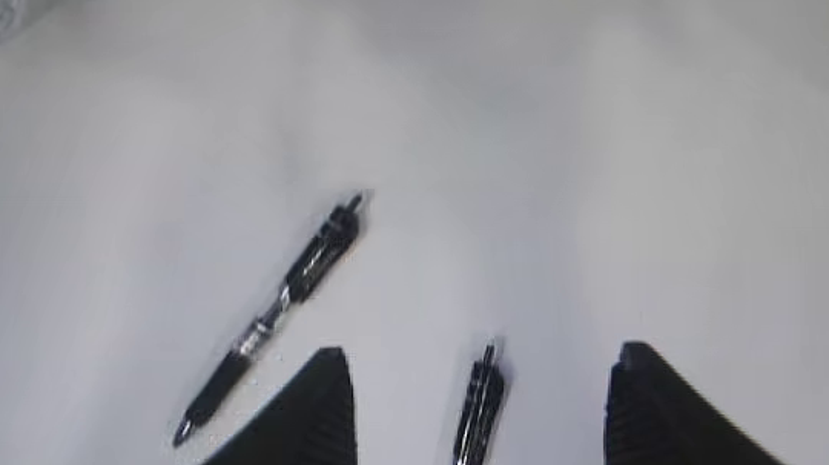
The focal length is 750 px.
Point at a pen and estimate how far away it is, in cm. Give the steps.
Pixel: (336, 234)
Opposite edges: (180, 444), (363, 199)
Apparent size = sqrt((363 - 180)**2 + (444 - 199)**2) = 306 px
True size ~ 14.5 cm
Distance = focal length * true size / apparent size = 750 * 14.5 / 306 = 35.5 cm
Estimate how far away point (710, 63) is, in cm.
32.7
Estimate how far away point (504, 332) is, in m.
0.339
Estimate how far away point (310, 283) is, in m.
0.344
